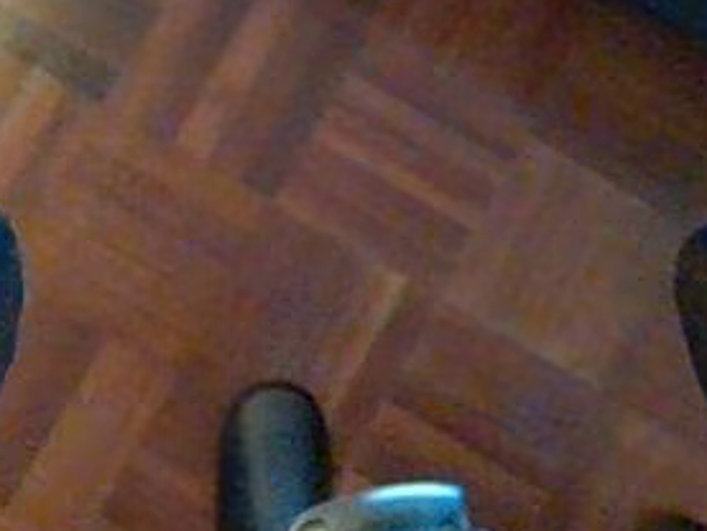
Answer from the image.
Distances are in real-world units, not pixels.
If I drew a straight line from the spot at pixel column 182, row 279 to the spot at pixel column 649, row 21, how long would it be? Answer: about 35.1 cm
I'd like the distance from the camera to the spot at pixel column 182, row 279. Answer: about 63.9 cm
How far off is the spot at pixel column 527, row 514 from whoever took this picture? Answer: about 68.3 cm
